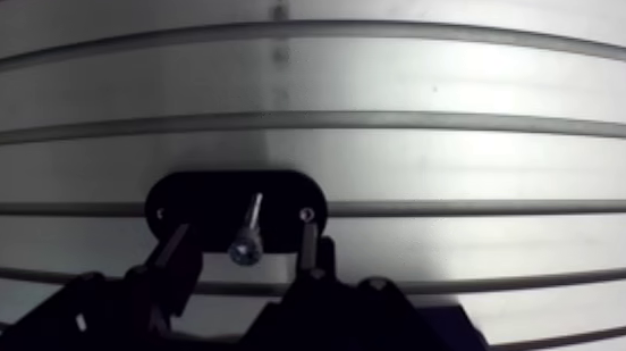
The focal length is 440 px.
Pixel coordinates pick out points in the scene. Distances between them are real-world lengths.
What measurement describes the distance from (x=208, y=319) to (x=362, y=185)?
129mm

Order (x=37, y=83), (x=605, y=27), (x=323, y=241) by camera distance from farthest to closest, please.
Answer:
1. (x=37, y=83)
2. (x=605, y=27)
3. (x=323, y=241)

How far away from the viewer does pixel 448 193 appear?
0.24m

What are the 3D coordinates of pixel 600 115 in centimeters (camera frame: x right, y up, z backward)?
(17.7, 4.0, -22.5)

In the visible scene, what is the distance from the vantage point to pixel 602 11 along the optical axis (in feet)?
0.70

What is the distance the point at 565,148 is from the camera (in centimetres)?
23.1

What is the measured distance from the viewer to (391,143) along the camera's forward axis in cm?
23.5

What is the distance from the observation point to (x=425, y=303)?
0.25m

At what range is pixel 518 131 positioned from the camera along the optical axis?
0.23 metres

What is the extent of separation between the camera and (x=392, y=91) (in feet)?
0.75

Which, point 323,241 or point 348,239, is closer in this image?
point 323,241

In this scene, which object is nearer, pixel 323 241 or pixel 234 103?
pixel 323 241

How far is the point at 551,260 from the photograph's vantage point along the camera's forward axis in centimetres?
24.4

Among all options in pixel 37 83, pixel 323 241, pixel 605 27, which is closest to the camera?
pixel 323 241

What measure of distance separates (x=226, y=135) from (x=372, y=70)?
8.7 cm

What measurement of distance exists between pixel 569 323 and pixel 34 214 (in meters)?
0.38

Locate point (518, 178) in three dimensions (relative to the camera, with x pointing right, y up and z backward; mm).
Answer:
(121, -1, -235)

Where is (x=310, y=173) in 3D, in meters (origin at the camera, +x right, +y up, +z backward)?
(-0.002, 0.001, -0.240)

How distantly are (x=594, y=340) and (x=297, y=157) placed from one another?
0.25 metres

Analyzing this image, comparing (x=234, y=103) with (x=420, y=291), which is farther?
(x=420, y=291)

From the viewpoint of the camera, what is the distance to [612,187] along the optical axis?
0.23 meters

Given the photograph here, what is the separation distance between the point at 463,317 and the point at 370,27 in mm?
174

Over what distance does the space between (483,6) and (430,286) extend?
170mm
